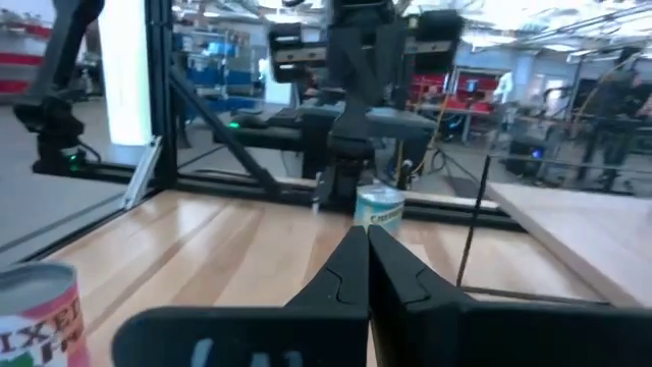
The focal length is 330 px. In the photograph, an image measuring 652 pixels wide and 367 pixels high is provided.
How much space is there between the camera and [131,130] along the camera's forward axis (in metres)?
3.528

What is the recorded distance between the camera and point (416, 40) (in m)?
0.329

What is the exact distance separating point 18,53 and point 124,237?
190.71 inches

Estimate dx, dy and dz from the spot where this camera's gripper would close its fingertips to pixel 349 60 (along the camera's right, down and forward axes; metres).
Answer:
(0.008, -0.132, 0.189)

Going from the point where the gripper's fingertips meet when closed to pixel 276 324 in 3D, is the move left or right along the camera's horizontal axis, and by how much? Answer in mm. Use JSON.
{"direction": "left", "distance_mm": 16}

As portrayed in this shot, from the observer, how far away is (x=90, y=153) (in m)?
0.715

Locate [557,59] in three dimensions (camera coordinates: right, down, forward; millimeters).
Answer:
(2774, -1523, 3934)

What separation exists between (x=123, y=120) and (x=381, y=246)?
13.589 feet

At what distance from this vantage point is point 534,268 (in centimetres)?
50.0

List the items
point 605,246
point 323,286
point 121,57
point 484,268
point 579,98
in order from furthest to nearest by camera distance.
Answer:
point 579,98, point 121,57, point 484,268, point 605,246, point 323,286

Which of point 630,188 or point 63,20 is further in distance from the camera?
point 630,188

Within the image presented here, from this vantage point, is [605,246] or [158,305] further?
[158,305]

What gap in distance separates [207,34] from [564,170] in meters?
4.571

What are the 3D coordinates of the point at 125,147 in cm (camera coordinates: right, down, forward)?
(-213.4, -39.3, 339.5)

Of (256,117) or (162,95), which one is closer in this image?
(162,95)

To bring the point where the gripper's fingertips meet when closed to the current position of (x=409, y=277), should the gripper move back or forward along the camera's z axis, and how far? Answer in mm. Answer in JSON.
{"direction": "back", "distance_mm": 40}

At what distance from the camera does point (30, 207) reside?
2078mm

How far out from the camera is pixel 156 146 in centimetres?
61.4

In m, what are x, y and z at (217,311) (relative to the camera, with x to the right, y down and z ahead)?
(-0.012, 0.013, 0.034)

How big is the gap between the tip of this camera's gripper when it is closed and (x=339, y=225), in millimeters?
472

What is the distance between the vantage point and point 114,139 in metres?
3.545

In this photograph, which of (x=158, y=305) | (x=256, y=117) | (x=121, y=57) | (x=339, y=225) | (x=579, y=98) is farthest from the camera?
(x=579, y=98)

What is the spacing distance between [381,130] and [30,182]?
2833 mm

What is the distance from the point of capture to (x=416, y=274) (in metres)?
0.070

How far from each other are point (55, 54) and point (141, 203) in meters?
0.346

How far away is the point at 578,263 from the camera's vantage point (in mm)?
224

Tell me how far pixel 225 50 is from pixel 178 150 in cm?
392.2
